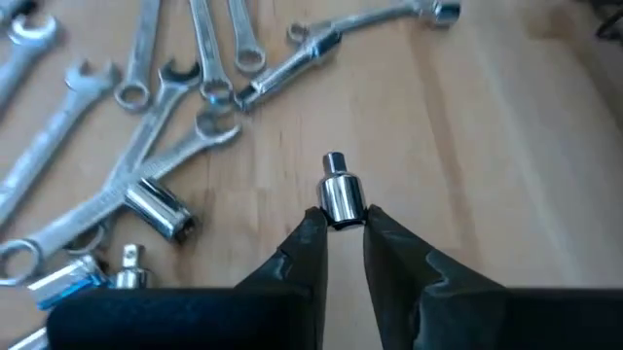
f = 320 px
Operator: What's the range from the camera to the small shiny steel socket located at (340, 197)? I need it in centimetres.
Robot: 10.0 centimetres.
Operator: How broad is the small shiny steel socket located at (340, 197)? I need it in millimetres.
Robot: 14 millimetres.
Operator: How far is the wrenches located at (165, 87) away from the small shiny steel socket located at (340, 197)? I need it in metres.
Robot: 0.115 metres.
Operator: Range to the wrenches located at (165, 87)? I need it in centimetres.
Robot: 16.1 centimetres.
